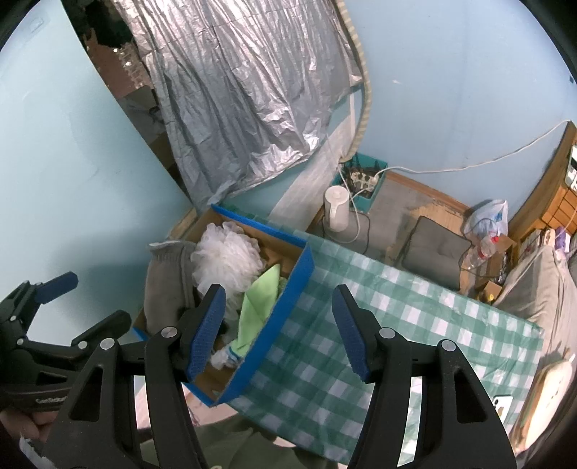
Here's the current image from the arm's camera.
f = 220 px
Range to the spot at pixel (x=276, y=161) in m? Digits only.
0.601
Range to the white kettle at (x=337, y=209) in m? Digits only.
1.042
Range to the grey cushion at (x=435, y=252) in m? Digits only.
0.791
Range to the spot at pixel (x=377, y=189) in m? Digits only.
1.238
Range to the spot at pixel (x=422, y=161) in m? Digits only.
1.048
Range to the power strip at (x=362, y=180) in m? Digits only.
1.260
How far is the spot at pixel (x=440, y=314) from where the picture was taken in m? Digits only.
0.318
